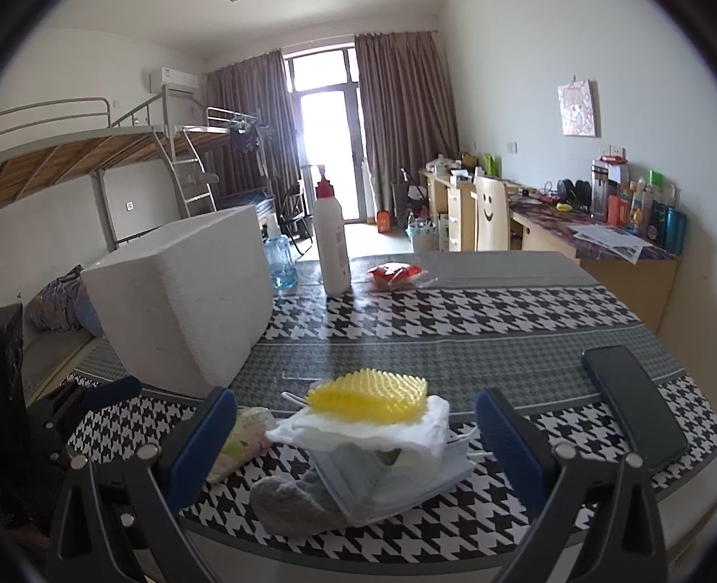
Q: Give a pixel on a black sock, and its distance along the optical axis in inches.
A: This image doesn't seem to have a black sock in it.
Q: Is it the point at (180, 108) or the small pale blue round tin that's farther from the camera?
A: No small pale blue round tin in view, so I can't say.
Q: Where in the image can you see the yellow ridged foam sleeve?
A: (369, 395)
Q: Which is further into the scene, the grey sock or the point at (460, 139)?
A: the point at (460, 139)
